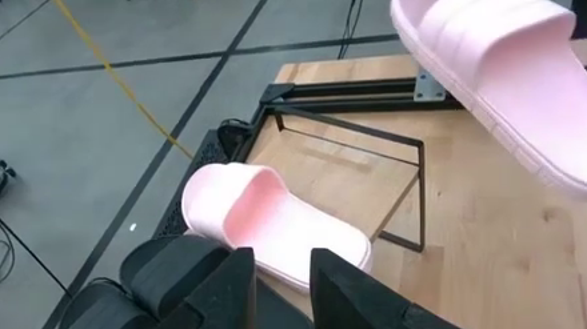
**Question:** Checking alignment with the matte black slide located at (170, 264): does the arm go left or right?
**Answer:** Left

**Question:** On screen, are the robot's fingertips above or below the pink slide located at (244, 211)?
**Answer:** Below

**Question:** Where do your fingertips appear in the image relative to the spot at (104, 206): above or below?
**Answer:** Below

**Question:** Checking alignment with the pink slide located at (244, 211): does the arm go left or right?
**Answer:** Left

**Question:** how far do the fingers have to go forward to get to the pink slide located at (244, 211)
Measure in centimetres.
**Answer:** 32.8 cm

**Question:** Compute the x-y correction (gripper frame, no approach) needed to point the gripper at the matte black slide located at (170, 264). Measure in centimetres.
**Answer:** Left 8.6 cm; down 15.3 cm

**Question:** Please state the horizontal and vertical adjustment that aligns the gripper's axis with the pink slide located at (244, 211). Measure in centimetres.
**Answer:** Left 1.3 cm; down 11.6 cm

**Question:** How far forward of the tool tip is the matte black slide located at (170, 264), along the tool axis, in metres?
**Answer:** 0.279 m

